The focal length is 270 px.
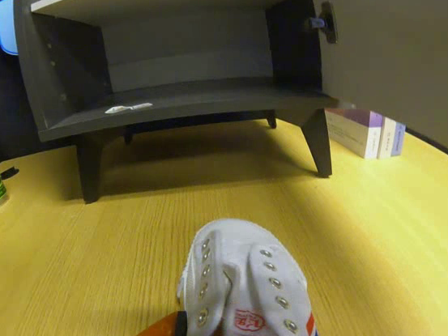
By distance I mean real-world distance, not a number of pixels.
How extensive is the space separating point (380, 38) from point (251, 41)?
35.6cm

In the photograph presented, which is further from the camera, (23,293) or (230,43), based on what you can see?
(230,43)

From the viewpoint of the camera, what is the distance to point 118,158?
45.3 centimetres

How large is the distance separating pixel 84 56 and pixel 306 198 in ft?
1.37

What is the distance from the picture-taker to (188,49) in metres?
0.48

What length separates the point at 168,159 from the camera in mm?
430

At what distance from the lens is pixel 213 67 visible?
1.662ft

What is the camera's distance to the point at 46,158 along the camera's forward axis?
508 millimetres

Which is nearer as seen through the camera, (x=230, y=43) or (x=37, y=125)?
(x=37, y=125)

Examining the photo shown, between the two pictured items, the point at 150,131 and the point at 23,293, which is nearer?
the point at 23,293

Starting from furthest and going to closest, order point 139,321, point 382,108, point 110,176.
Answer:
point 110,176, point 382,108, point 139,321

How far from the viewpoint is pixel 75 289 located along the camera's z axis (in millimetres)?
196

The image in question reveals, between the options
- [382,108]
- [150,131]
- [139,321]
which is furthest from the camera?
[150,131]

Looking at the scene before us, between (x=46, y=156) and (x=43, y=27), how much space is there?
0.40 meters

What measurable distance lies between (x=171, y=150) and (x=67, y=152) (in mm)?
257

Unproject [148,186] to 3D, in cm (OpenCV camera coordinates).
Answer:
(-10.6, 2.7, 36.0)

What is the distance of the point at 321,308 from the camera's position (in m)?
0.17

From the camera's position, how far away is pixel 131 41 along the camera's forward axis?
450 mm

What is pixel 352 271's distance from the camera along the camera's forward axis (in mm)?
204

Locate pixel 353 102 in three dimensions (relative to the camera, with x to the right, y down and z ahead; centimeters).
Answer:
(13.7, -8.3, 25.1)

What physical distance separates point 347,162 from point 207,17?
39.7 centimetres

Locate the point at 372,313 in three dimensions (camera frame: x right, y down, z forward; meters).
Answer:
(0.127, 0.128, 0.160)

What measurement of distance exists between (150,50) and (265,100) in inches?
12.23
